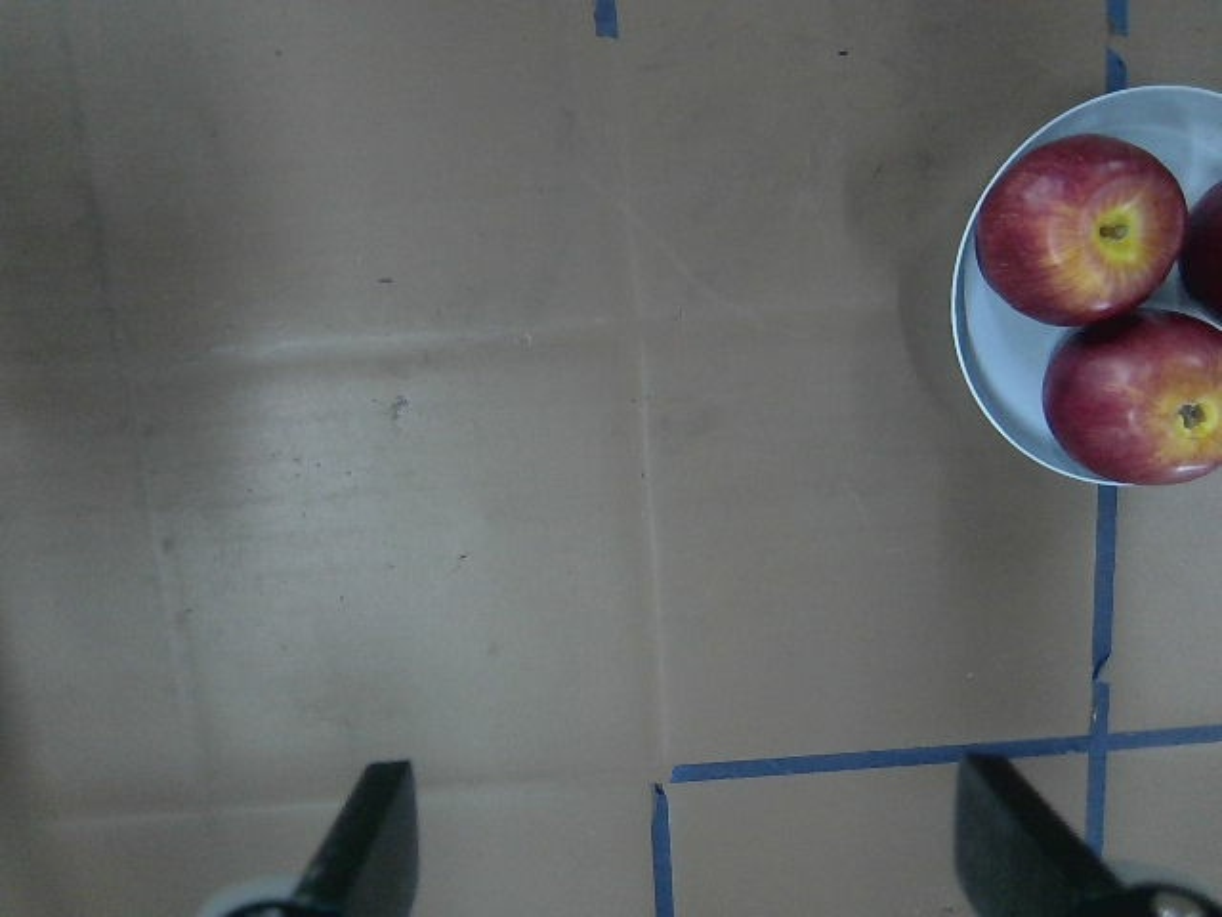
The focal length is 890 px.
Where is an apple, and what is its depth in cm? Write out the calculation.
Location: (1079, 228)
Edge pixels: (1014, 163), (1148, 297)
Span in pixels = √((1148 - 1014)² + (297 - 163)²) = 190 px
True span ≈ 7.7 cm
Distance from the camera = focal length × true span / span in pixels = 890 × 7.7 / 190 = 36.1 cm
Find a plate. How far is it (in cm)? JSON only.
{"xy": [1003, 348], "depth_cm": 42.2}
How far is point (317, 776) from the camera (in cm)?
47.0
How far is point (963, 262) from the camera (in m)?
0.41
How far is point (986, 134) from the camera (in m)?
0.42
